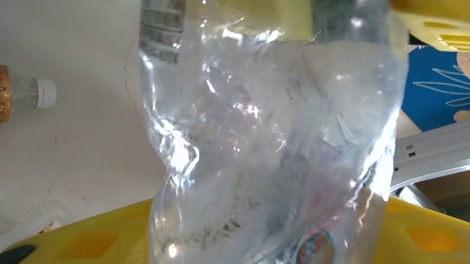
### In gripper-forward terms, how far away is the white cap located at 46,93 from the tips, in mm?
Looking down the gripper's axis, the fingertips are behind the white cap located at 46,93 by 223 mm.

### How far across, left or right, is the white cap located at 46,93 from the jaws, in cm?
Seen from the wrist camera, the white cap located at 46,93 is offset from the fingertips by 22.2 cm left.

